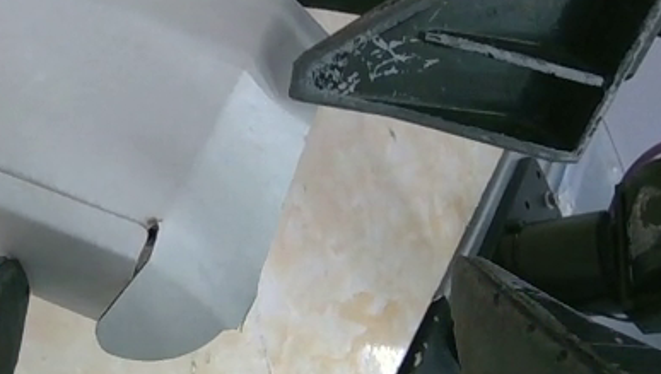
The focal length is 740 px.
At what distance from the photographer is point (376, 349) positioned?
36.0cm

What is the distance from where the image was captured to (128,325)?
143 millimetres

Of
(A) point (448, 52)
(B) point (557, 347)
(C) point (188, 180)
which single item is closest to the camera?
(B) point (557, 347)

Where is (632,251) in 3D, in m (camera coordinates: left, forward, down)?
(-0.162, 0.424, 0.035)

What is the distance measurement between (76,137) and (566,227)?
36.7 centimetres

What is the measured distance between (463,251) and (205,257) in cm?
32.3

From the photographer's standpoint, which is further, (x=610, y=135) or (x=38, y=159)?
(x=610, y=135)

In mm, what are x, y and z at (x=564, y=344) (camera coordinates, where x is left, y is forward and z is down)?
(-31, 103, 21)

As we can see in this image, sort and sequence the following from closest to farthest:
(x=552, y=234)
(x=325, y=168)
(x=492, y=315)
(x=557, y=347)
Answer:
(x=557, y=347) < (x=492, y=315) < (x=325, y=168) < (x=552, y=234)

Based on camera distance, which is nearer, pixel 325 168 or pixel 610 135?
pixel 325 168

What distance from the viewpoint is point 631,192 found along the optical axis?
1.435 feet

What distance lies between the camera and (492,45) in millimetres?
191

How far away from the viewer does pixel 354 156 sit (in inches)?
14.87

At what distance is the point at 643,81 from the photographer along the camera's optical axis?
2.359 ft

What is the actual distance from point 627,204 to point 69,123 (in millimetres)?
361

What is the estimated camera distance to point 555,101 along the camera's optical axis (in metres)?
0.20

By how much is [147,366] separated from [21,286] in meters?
0.11

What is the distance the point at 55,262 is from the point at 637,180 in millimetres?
369

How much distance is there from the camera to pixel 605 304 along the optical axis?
44.0cm

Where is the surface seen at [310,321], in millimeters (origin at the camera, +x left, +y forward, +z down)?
(10, 322, 58)

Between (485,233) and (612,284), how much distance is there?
0.08 meters

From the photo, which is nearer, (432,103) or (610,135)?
(432,103)

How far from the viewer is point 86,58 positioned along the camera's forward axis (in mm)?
171
